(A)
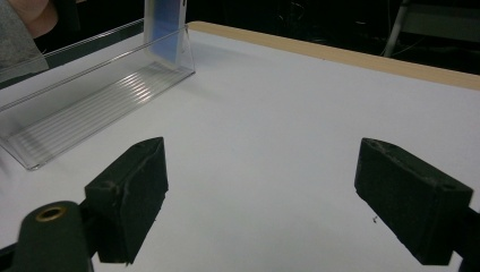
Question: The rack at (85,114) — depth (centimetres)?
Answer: Its depth is about 32.9 cm.

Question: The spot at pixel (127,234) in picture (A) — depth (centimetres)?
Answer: 6.7 cm, roughly.

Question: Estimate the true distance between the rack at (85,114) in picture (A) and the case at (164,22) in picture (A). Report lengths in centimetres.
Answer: Close to 17.1 cm.

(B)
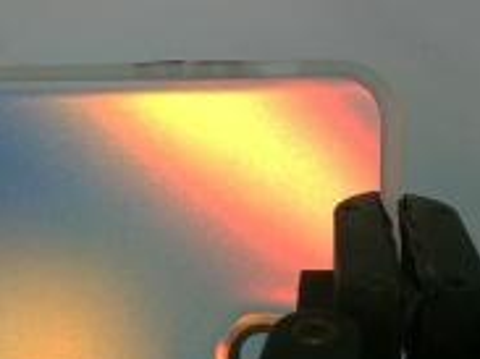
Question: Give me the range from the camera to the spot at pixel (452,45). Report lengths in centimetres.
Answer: Estimated at 17.8 cm.

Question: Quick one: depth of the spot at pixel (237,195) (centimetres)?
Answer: I'd say 10.5 cm.

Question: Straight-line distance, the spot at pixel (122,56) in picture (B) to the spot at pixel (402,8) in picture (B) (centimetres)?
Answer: 9.6 cm or so.

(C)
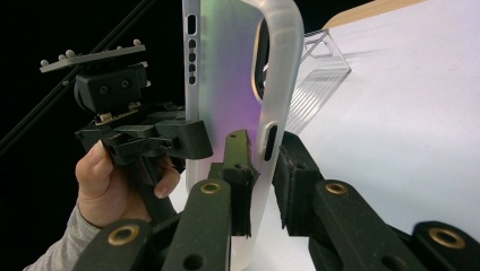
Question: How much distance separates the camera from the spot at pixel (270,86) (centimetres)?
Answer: The camera is 7.9 cm from the spot at pixel (270,86).

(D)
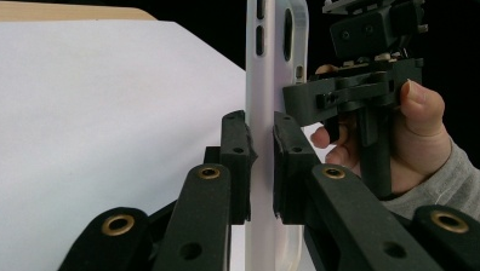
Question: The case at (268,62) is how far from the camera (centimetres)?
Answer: Roughly 10.5 cm.

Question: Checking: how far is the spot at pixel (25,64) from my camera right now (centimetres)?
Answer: The spot at pixel (25,64) sits about 28.7 cm away.

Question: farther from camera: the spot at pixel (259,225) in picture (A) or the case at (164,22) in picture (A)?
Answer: The case at (164,22) in picture (A) is deeper.

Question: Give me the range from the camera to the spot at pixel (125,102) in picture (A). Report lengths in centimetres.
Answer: It's roughly 34.2 cm from the lens.

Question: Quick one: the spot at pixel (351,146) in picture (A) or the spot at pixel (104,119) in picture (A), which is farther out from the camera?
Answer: Probably the spot at pixel (104,119) in picture (A).

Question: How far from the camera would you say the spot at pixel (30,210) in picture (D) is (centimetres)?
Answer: The camera is 18.7 cm from the spot at pixel (30,210) in picture (D).

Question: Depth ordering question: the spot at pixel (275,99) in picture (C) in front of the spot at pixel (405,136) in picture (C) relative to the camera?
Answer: Yes.

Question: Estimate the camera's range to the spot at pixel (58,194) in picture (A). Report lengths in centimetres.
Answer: The depth is 23.6 cm.

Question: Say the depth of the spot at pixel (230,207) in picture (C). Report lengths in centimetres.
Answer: It's about 6.5 cm away.

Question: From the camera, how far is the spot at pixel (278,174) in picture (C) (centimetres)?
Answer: It's 9.0 cm away.

